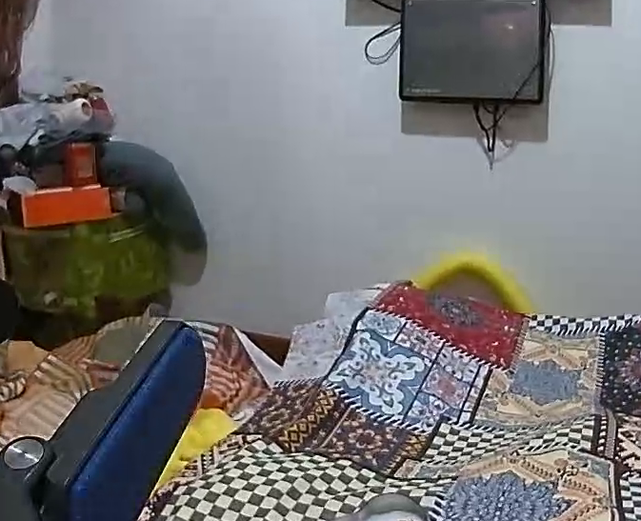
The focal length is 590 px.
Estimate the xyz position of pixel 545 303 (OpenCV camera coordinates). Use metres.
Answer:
(0.629, 0.133, 1.584)

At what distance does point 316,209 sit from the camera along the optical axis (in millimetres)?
1794

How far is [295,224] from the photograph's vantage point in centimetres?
183.4

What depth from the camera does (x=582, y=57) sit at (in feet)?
4.49

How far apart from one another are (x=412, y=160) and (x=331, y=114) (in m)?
0.28

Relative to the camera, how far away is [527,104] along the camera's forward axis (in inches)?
57.54

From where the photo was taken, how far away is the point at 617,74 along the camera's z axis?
1.34 metres

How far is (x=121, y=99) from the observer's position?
200.4cm

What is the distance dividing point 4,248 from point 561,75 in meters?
1.81

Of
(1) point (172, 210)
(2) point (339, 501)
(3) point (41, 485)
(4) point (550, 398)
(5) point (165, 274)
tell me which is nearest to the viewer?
(3) point (41, 485)

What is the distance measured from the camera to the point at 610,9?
1302 mm

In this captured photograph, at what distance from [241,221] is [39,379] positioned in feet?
3.19

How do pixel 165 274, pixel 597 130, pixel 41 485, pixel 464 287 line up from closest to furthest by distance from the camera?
1. pixel 41 485
2. pixel 597 130
3. pixel 464 287
4. pixel 165 274

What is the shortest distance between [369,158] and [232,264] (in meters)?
0.60

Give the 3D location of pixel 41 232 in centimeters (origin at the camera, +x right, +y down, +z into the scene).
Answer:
(-86.1, -5.4, 166.5)

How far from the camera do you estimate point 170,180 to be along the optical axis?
5.932ft

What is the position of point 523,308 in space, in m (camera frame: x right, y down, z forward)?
(0.561, 0.143, 1.583)

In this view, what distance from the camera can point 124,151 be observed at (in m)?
1.72

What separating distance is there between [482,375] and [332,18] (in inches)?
46.93

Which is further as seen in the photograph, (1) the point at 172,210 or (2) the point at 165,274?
(2) the point at 165,274

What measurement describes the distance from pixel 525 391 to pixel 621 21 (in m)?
1.06

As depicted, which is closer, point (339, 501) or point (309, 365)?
point (339, 501)

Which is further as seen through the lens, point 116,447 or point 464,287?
point 464,287
